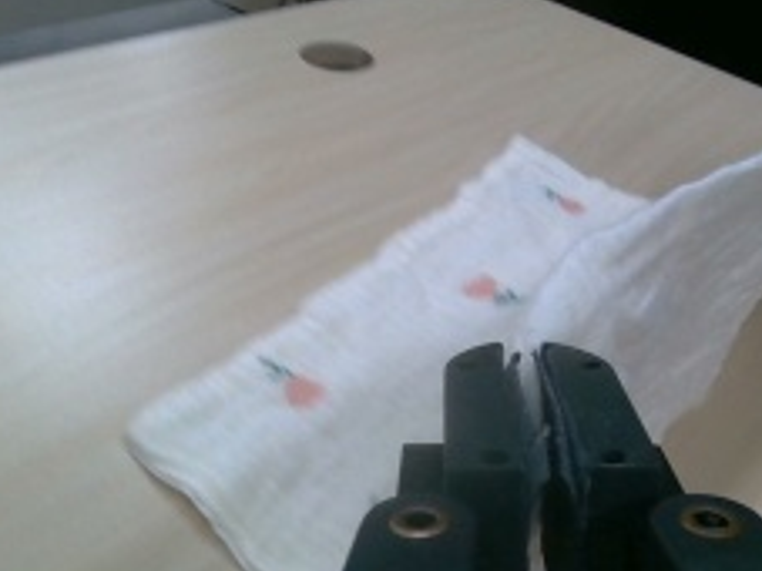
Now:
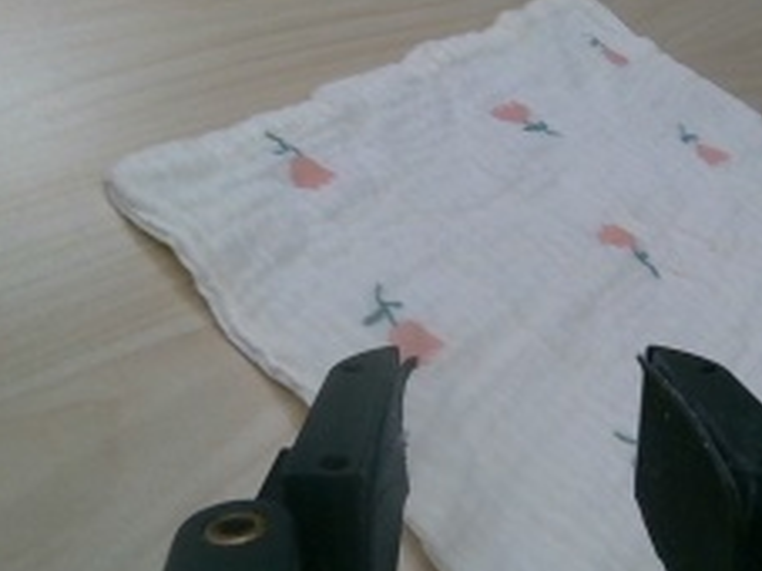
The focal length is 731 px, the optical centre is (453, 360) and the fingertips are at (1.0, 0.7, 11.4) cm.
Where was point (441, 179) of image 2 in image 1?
[421, 373]
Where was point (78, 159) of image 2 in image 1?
[100, 419]
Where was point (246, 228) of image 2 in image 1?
[251, 461]
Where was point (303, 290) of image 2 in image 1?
[308, 514]
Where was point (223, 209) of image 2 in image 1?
[229, 448]
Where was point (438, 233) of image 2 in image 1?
[423, 430]
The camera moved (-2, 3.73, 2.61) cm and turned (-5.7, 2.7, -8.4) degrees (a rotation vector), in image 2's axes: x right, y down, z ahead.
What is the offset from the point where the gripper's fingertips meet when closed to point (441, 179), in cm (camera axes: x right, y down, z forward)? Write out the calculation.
Match in image 1: (421, 373)
Lens distortion: small
Corrected for the turn = (421, 373) rotated by (5.7, -2.7, 8.4) degrees = (390, 293)
Shift in y = 293 - 179 = 114 px
Pixels from centre = 293 - 360 = -67 px
Depth = (focal length · move down - pixels from centre · move ahead) / shift = (731 · 3.73 - (-67) · 2.61) / 114 = (2726.63 - (-174.87)) / 114 = 2901.5 / 114 = 25.5 cm
Right of the camera = (x - centre x) · depth / focal length = (441 - 453) · 25.5 / 731 = -0.4 cm
Down from the camera = (y - centre y) · depth / focal length = (179 - 360) · 25.5 / 731 = -6.3 cm
Offset = (right, down, depth) - fingertips = (-0.4, -6.3, 25.5) - (1.0, 0.7, 11.4) = (-1.4, -7.0, 14.1) cm
Would closing now pinch that exact spot? no
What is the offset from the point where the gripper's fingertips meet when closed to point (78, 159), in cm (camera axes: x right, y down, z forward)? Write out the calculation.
Match in image 1: (100, 419)
Lens distortion: small
Corrected for the turn = (100, 419) rotated by (5.7, -2.7, 8.4) degrees = (57, 291)
Shift in y = 291 - 159 = 132 px
Pixels from centre = 291 - 360 = -69 px
Depth = (focal length · move down - pixels from centre · move ahead) / shift = (731 · 3.73 - (-69) · 2.61) / 132 = (2726.63 - (-180.09)) / 132 = 2906.72 / 132 = 22.0 cm
Right of the camera = (x - centre x) · depth / focal length = (78 - 453) · 22.0 / 731 = -11.3 cm
Down from the camera = (y - centre y) · depth / focal length = (159 - 360) · 22.0 / 731 = -6.0 cm
Offset = (right, down, depth) - fingertips = (-11.3, -6.0, 22.0) - (1.0, 0.7, 11.4) = (-12.3, -6.7, 10.6) cm
Would closing now pinch that exact spot? no
